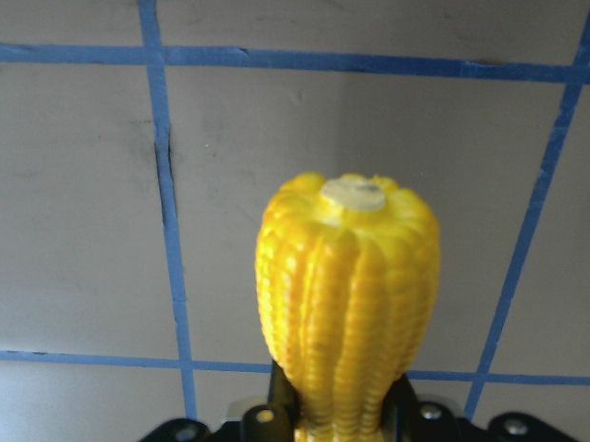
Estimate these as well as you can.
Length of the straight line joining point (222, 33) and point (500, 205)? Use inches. 7.9
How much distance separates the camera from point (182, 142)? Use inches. 10.6
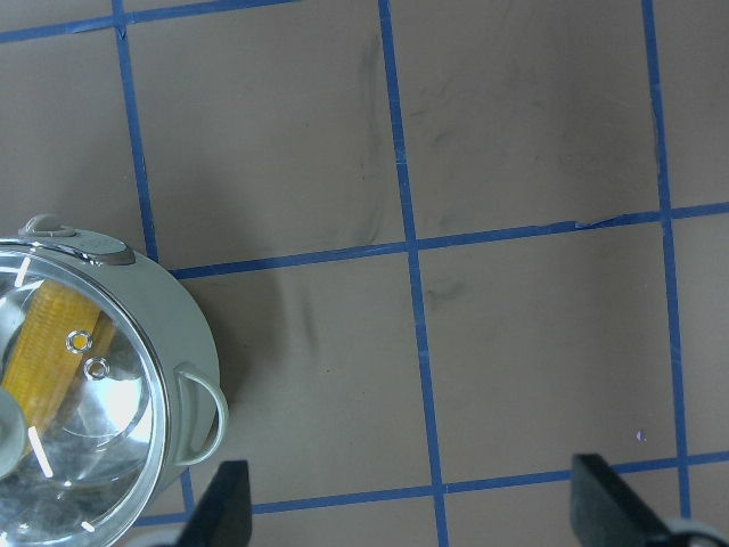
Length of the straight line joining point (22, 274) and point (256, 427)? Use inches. 9.5
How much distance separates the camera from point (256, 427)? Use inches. 20.0
